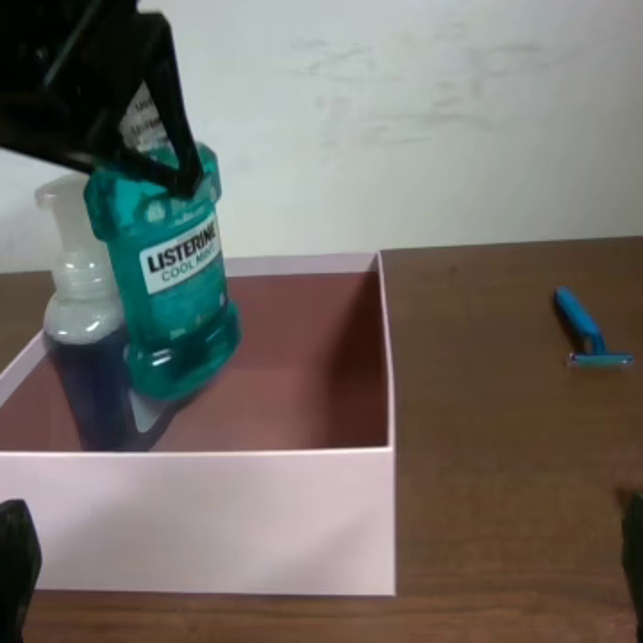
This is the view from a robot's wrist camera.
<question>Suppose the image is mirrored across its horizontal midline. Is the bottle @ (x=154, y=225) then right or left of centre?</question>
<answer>left</answer>
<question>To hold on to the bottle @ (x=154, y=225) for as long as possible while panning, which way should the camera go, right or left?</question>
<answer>left</answer>
